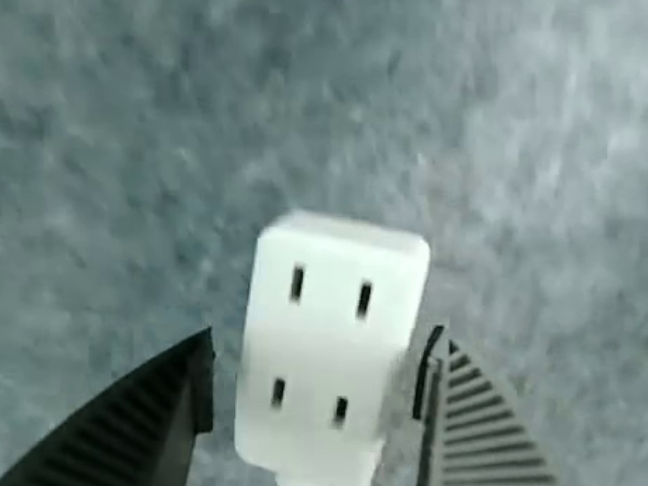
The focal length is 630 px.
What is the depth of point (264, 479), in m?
0.150
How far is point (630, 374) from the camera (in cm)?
13.4
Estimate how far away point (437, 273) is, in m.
0.130
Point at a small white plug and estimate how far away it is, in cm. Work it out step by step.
Position in the image: (338, 282)
Opposite edges: (243, 343), (395, 373)
Apparent size = sqrt((395 - 243)^2 + (373 - 343)^2) = 155 px
Actual size ≈ 2.8 cm
Distance from the camera = focal length * actual size / apparent size = 630 * 2.8 / 155 = 11.4 cm
